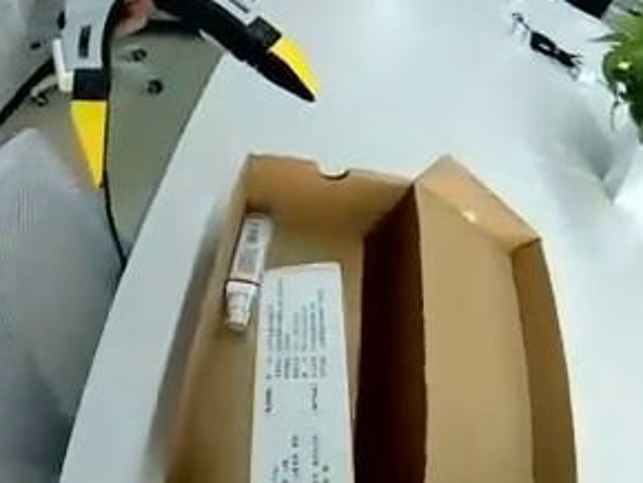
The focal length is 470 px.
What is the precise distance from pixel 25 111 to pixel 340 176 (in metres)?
1.89

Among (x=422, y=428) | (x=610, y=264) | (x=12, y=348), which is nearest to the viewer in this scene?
(x=422, y=428)

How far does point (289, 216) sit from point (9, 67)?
6.188 feet

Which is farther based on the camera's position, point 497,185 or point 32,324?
point 497,185

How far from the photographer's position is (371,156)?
0.58 m

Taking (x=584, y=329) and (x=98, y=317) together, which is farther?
(x=584, y=329)

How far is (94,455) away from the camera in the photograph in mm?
305

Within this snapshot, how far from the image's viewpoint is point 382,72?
733mm

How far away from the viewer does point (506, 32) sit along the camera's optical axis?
3.309ft

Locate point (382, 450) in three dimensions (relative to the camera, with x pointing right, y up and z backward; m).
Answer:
(0.047, -0.155, -0.322)

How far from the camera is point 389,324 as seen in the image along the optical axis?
0.39 metres

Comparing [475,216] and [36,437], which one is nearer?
[36,437]

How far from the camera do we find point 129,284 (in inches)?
16.14

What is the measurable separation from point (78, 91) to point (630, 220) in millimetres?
720

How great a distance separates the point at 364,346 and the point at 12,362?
12.04 inches

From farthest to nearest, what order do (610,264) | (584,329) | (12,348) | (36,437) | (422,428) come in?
(610,264), (584,329), (36,437), (12,348), (422,428)

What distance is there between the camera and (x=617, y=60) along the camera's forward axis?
57.6 centimetres

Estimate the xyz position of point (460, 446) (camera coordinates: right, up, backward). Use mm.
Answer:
(95, -135, -283)

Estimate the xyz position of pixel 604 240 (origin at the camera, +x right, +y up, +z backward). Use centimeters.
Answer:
(39.1, 1.4, -56.4)

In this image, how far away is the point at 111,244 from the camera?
1.389ft

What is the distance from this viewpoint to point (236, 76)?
0.66 metres

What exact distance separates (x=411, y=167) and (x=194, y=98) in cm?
155.7

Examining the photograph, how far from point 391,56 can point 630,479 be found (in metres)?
0.73
